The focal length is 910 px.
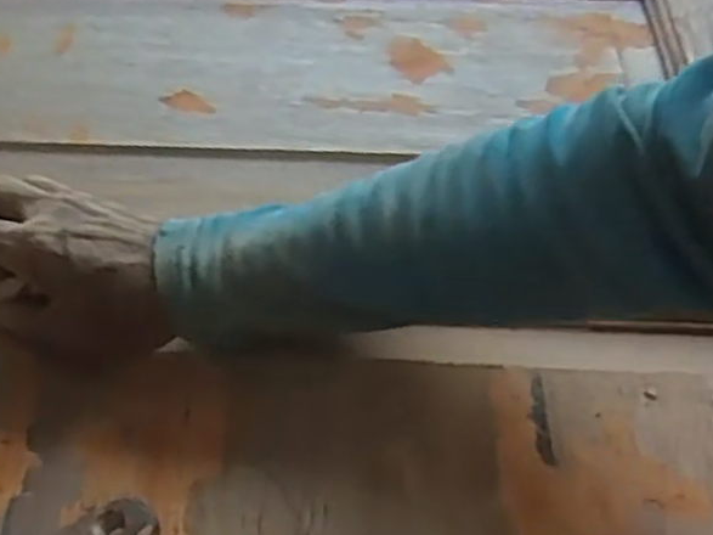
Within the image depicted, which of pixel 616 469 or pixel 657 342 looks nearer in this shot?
pixel 616 469

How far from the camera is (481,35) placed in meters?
0.687

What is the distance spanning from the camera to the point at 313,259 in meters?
0.436

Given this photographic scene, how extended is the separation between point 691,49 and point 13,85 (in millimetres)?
493

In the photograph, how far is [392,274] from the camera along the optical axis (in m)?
0.441

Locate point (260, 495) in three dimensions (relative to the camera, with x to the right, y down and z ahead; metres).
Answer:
(-0.047, 0.112, 0.441)

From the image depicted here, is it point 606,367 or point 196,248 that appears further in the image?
point 606,367

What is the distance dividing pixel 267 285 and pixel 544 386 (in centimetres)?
16.5

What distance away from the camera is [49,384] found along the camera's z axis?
47.2 centimetres

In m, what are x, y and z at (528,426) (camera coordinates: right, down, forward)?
(0.090, 0.083, 0.481)

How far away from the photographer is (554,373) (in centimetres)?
50.5

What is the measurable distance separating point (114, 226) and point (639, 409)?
290 millimetres

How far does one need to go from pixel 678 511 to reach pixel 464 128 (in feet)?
0.941

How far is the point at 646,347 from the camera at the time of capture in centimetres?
51.6

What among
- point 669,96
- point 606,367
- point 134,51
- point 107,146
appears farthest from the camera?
point 134,51

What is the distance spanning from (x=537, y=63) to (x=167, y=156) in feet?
0.905

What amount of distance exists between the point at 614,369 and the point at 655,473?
6.6cm

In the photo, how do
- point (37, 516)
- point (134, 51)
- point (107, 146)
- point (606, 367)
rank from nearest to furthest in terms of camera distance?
point (37, 516) < point (606, 367) < point (107, 146) < point (134, 51)

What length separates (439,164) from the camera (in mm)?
434

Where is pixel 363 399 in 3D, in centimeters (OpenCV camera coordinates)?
(0.3, 7.0, 48.0)

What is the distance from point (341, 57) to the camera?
26.32 inches

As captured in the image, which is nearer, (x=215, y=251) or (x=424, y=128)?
(x=215, y=251)

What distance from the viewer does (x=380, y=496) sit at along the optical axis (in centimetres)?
44.5
